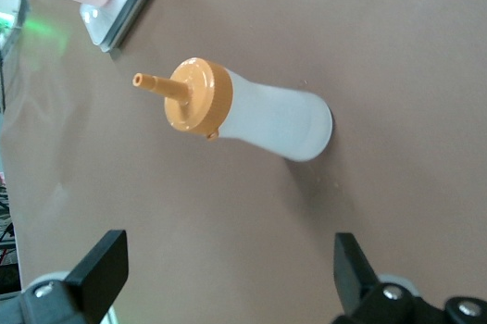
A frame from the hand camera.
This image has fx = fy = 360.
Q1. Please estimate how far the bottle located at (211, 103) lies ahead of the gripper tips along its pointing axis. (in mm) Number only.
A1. 78

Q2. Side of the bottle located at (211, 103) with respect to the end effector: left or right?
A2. left

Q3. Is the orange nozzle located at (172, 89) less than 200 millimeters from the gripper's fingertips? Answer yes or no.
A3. Yes

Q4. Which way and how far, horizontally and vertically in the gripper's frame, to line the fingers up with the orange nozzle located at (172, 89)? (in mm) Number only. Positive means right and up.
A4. -45, 64

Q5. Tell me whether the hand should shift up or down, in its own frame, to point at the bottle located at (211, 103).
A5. up

